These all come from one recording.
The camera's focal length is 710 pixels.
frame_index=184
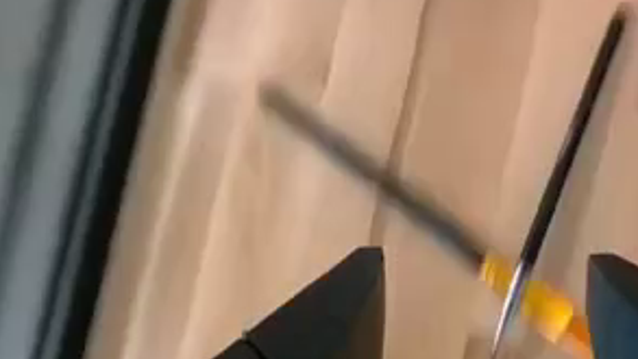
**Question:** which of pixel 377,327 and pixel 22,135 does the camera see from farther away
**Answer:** Comparing how far pixel 377,327 and pixel 22,135 are from the camera, the farther is pixel 22,135.

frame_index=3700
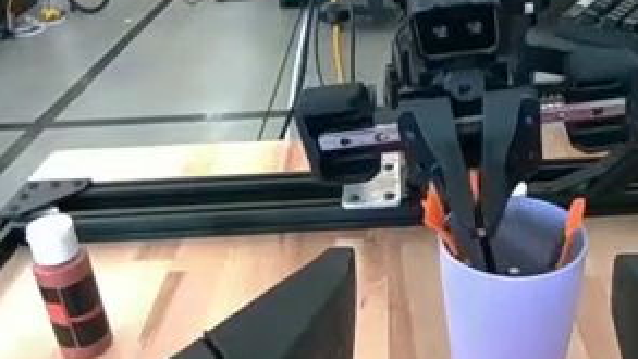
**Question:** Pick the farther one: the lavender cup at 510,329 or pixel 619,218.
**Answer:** Out of the lavender cup at 510,329 and pixel 619,218, the one further from the camera is pixel 619,218.

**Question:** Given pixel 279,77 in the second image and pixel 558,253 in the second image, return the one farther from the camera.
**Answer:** When pixel 279,77 in the second image and pixel 558,253 in the second image are compared by camera distance, the farther is pixel 279,77 in the second image.

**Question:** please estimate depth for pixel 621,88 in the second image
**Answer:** Pixel 621,88 in the second image sits 35.9 cm from the camera.

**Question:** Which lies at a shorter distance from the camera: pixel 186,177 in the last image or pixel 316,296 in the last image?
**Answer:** Measured from the camera, the closer of pixel 186,177 in the last image and pixel 316,296 in the last image is pixel 316,296 in the last image.

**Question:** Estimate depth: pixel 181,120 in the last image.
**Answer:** The camera is separated from pixel 181,120 in the last image by 293.2 cm.

